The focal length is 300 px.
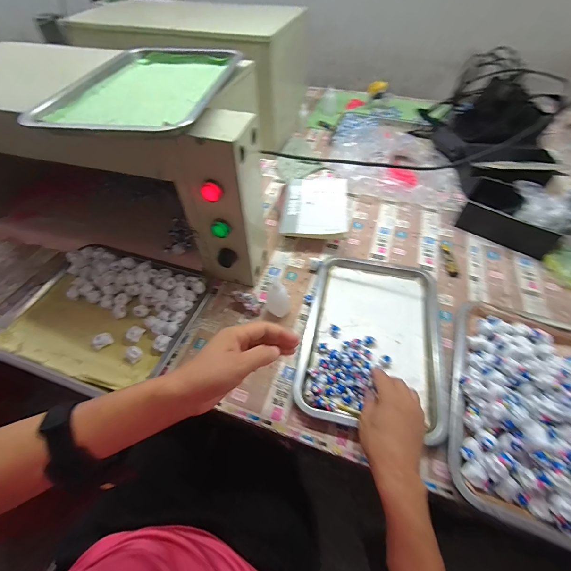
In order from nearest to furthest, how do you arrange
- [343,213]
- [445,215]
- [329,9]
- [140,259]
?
[140,259]
[343,213]
[445,215]
[329,9]

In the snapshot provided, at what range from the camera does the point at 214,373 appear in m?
0.291

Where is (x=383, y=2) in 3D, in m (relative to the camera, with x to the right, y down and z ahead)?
(0.596, -1.715, 1.795)

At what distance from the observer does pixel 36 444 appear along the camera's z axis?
10.15 inches

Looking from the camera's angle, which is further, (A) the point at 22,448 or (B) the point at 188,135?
(B) the point at 188,135

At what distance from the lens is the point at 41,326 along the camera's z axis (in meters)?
0.528

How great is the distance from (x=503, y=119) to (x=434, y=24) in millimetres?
1442

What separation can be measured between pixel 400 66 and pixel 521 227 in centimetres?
191.1

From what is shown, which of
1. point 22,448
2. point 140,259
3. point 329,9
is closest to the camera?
point 22,448

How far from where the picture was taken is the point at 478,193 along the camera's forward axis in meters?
0.628

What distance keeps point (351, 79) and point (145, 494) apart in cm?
255.5

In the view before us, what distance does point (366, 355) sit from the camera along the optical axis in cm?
47.8

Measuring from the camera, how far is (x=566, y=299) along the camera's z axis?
53.3 cm

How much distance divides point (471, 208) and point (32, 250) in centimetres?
95.1

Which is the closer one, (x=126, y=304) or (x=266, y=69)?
(x=126, y=304)

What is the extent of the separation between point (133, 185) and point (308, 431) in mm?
657

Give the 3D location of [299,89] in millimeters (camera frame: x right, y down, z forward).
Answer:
(47, -666, 1005)

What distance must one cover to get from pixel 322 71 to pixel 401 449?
2.612 m

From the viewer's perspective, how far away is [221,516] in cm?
46.3

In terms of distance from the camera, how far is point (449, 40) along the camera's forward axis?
170.5 cm

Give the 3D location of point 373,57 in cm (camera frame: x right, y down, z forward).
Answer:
(58.9, -153.4, 199.6)

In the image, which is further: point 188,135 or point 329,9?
point 329,9

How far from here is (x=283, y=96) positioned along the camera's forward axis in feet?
3.015
